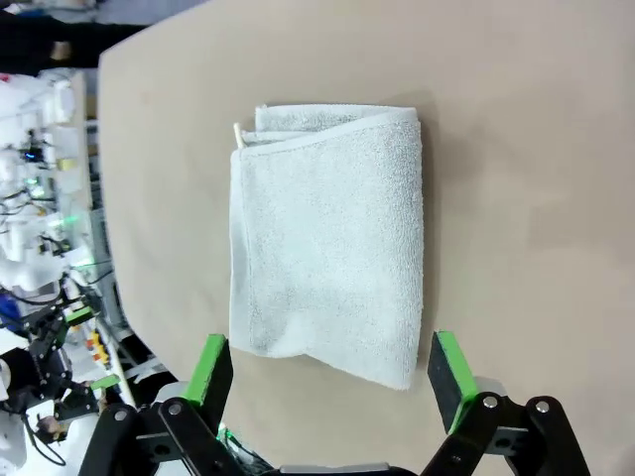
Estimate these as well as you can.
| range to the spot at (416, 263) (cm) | 22.5 |
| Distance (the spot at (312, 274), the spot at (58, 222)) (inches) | 94.9 |
